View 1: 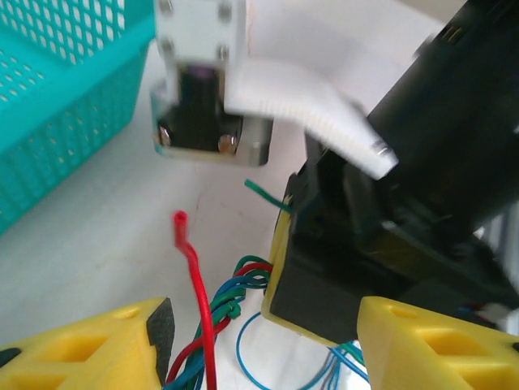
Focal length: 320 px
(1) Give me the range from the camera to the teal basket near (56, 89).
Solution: About 0.146 m
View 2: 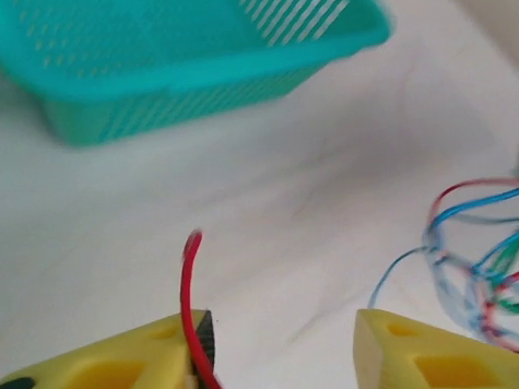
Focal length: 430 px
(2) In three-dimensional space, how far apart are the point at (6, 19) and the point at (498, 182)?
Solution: About 0.452 m
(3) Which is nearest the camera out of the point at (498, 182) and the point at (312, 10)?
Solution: The point at (312, 10)
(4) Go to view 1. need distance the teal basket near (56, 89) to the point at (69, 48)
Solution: About 0.152 m
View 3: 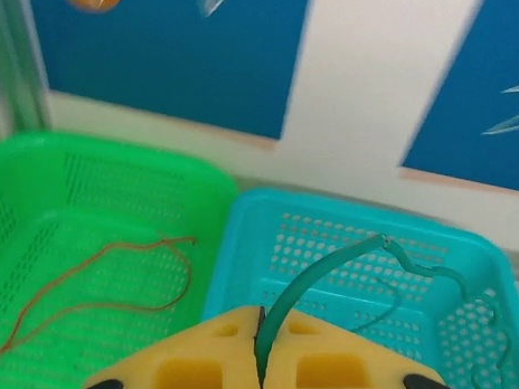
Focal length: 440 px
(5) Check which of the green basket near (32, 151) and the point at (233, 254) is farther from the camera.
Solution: The green basket near (32, 151)
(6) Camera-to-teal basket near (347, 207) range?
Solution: About 0.428 m
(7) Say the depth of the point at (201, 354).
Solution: About 0.074 m
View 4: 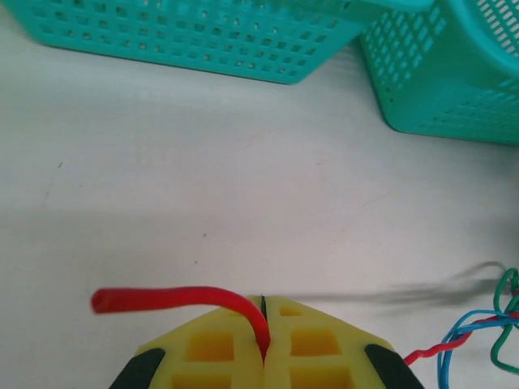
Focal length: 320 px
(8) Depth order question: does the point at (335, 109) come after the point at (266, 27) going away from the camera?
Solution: Yes
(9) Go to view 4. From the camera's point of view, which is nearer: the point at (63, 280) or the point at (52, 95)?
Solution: The point at (63, 280)
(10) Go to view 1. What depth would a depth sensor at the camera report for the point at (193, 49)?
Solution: About 0.081 m
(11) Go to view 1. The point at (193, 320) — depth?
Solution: About 0.206 m
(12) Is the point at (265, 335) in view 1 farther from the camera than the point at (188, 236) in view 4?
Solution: Yes
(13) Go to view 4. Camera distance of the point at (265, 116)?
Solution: About 0.235 m
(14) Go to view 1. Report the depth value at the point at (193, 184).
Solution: About 0.255 m
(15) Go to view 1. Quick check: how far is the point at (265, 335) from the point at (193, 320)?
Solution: About 0.048 m
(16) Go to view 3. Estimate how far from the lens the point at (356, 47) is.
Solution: About 0.363 m
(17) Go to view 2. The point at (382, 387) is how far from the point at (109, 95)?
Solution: About 0.161 m
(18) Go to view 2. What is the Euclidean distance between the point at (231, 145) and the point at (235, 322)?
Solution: About 0.132 m
